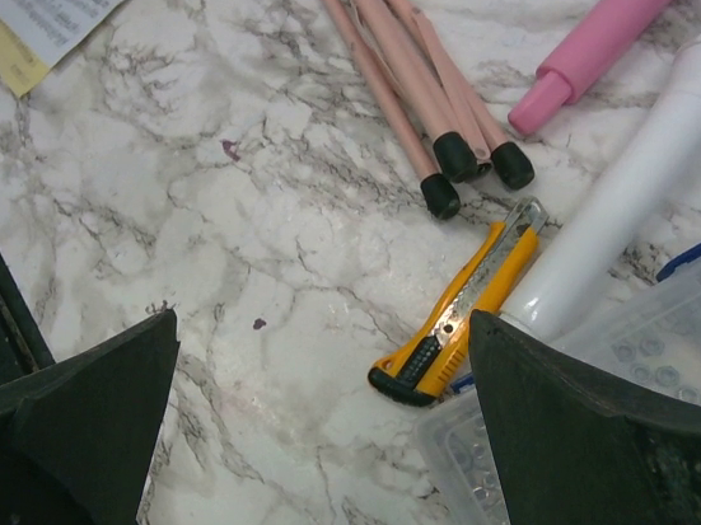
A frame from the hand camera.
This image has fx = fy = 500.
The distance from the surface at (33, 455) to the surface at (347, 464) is twenty-three centimetres.
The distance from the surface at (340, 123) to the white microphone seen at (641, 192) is twenty centimetres.
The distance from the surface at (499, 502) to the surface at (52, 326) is thirty-four centimetres.
